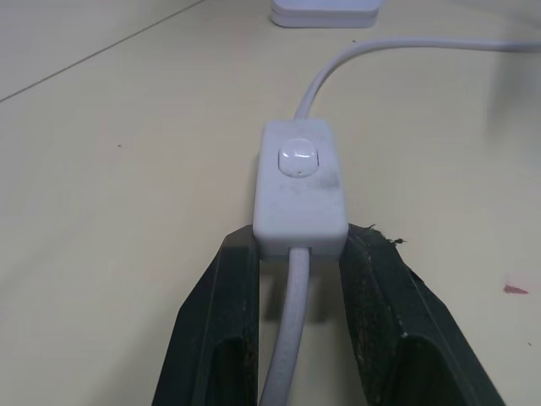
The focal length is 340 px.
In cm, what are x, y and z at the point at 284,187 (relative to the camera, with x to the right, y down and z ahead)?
(0.4, -0.5, 9.1)

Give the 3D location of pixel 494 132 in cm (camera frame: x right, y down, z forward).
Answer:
(10.3, -3.3, 15.2)

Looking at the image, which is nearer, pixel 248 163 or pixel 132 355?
pixel 132 355

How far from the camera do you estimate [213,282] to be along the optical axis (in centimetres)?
7.0

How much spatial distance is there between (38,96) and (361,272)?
0.594 ft

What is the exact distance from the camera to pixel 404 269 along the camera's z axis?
0.070 metres

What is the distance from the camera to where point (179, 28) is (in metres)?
0.217

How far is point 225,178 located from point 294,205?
52 millimetres

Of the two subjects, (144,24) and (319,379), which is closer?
(319,379)

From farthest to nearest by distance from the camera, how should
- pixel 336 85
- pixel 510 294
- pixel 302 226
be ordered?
1. pixel 336 85
2. pixel 510 294
3. pixel 302 226

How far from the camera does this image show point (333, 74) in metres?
0.179

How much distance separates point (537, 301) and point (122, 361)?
12.3 centimetres

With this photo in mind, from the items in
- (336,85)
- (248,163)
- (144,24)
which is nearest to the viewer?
(248,163)

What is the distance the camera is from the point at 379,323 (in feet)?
0.212

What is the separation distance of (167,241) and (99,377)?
0.043 meters

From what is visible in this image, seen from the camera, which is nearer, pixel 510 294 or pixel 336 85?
pixel 510 294

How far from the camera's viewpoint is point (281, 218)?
84 mm

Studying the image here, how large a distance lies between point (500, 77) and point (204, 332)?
21.0 centimetres

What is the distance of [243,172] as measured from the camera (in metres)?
0.133

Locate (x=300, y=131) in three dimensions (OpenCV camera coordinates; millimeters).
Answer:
(10, -24, 111)

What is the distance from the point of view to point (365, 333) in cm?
7.1

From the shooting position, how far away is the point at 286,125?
113 millimetres
